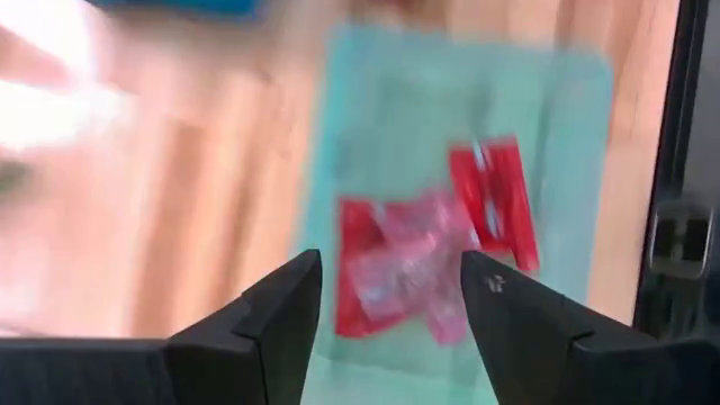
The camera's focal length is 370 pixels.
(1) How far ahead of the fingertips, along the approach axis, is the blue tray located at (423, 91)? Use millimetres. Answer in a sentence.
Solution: The gripper's remaining advance to be level with the blue tray located at (423, 91) is 222 mm.
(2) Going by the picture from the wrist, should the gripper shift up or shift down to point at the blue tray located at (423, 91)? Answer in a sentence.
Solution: As shown by the wrist cam, the gripper reaches the blue tray located at (423, 91) in aim by moving up.
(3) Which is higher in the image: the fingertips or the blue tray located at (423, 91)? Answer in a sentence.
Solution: The blue tray located at (423, 91) is higher in the image.
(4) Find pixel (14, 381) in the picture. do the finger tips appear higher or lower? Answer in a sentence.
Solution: The finger tips are higher in the picture.
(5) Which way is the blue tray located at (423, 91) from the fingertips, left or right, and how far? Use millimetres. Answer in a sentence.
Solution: Centering the tool tip on the blue tray located at (423, 91) calls for a sideways translation of 40 mm right.
